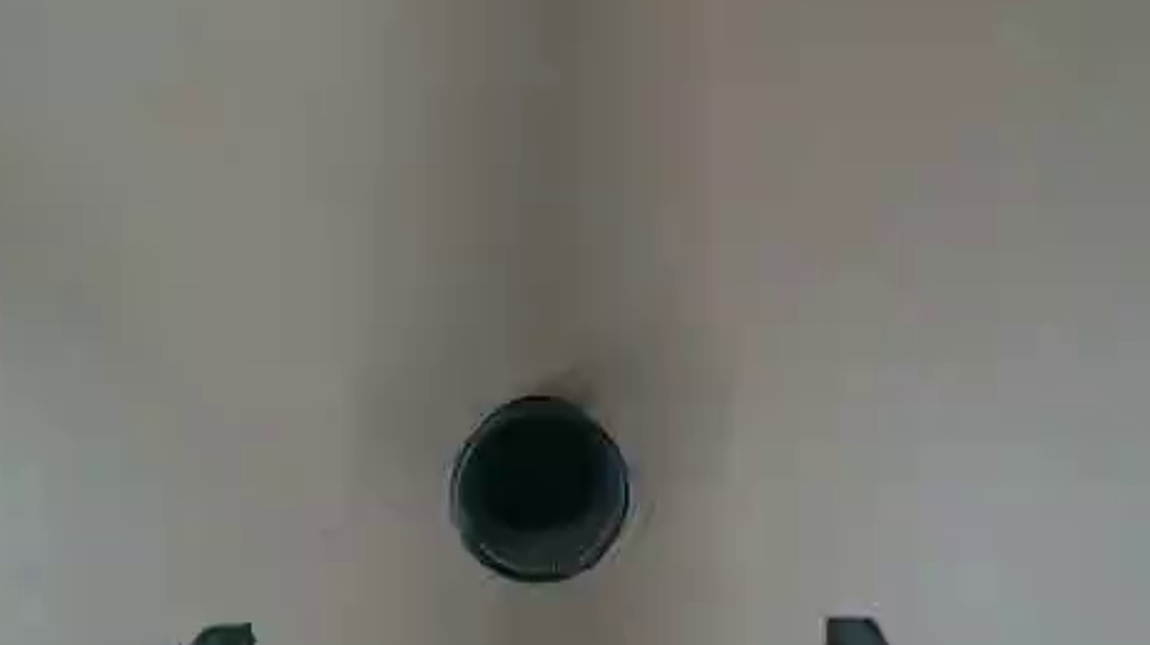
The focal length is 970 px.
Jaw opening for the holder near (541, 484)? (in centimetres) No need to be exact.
about 10 cm
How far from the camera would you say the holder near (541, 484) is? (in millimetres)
about 555 mm
